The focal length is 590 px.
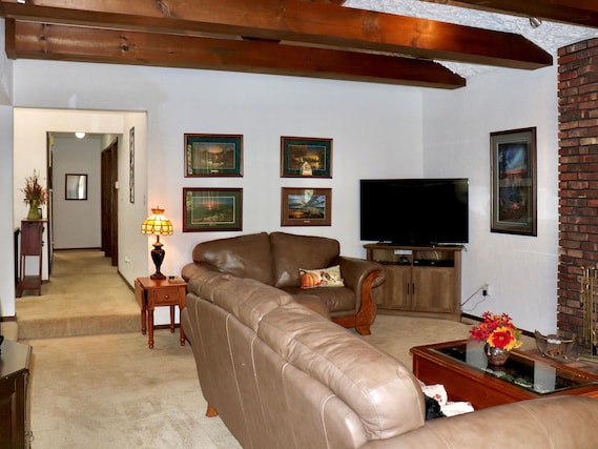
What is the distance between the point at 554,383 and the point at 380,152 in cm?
426

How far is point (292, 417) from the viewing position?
2.06 metres

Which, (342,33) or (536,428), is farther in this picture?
(342,33)

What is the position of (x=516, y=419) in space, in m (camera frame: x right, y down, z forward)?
(0.67, 0.60, 1.84)

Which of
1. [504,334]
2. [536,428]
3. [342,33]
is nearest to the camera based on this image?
[536,428]

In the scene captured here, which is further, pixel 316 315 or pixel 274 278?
pixel 274 278

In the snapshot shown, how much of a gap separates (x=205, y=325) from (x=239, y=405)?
0.50 m

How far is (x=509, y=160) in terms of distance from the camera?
607 cm

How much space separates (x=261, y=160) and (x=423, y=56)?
7.04 feet

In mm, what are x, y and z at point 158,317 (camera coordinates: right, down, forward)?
(-1469, 965, 6156)

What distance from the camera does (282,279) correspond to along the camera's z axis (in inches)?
239

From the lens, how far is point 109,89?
594 centimetres

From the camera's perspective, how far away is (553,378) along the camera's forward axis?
338 centimetres

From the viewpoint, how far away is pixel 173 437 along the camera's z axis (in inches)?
134

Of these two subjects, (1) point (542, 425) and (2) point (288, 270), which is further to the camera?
(2) point (288, 270)

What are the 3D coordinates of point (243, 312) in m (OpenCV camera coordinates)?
(-0.24, 0.38, 2.55)

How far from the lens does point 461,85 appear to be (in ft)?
21.9

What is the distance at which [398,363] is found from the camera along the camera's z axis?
1.75 metres

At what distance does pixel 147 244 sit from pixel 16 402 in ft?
13.0

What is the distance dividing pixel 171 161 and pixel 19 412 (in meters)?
4.00

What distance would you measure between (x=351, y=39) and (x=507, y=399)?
2.91 metres

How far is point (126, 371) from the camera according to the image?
15.3 ft

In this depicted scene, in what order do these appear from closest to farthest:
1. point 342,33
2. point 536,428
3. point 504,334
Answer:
point 536,428, point 504,334, point 342,33
